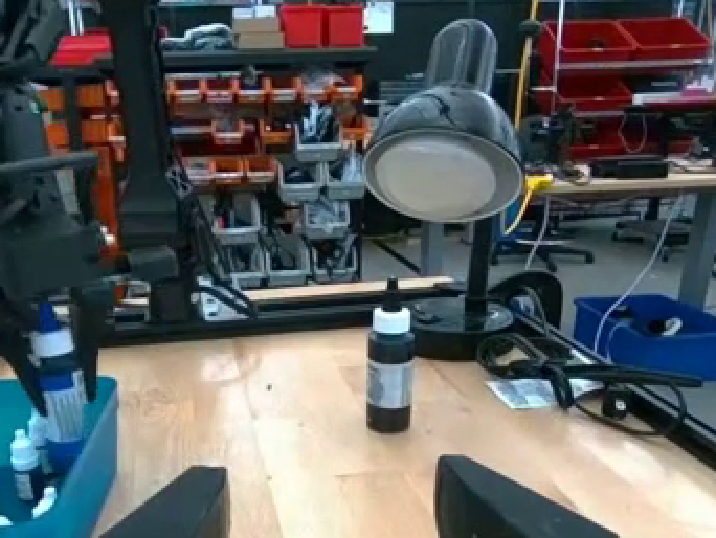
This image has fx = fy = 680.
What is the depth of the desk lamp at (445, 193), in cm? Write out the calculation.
Real size ≈ 11.1 cm
Opposite edges: (388, 206), (523, 176)
Size in pixels = √((523 - 388)² + (206 - 176)²) = 138 px
Depth = focal length × real size / size in pixels = 680 × 11.1 / 138 = 54.7 cm
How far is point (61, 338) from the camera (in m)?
0.43
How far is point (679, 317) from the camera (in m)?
2.41
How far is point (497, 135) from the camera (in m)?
0.52
